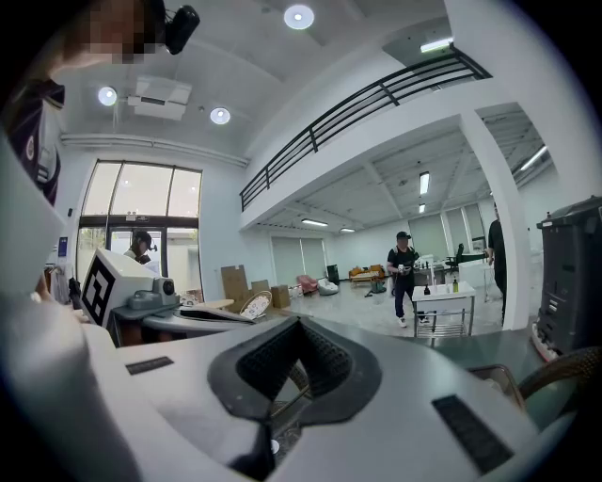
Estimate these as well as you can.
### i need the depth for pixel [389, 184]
About 2.74 meters.

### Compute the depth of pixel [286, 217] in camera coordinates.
About 4.13 meters.

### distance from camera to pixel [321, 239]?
About 6.42 meters.

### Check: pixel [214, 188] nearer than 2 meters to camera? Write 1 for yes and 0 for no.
0

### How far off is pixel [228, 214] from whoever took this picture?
About 3.82 meters.

